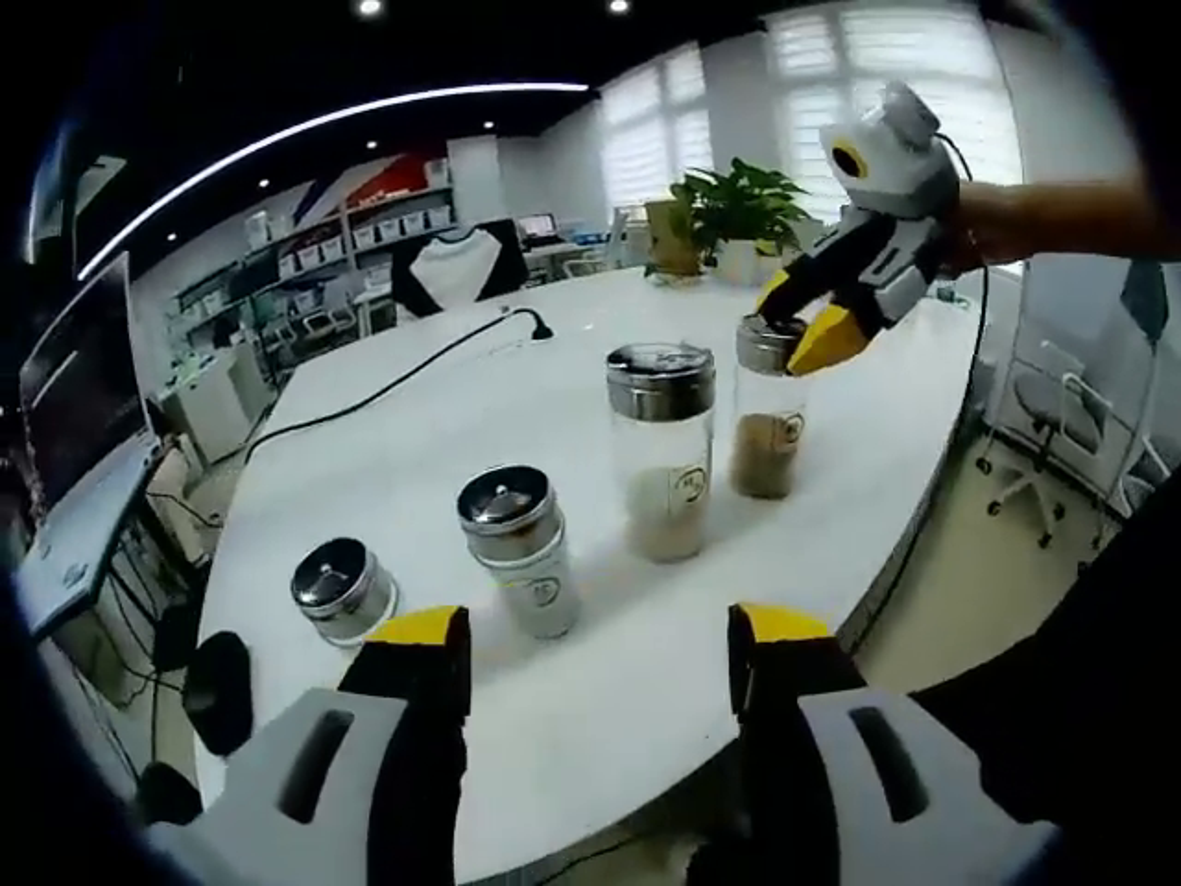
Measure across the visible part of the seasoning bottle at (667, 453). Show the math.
True size ≈ 4.9 cm
Edge pixels: (615, 453), (711, 453)
Size in the image = 711 − 615 = 96 px
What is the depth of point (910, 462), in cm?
27.1
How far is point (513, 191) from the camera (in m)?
4.47
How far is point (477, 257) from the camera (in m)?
1.16
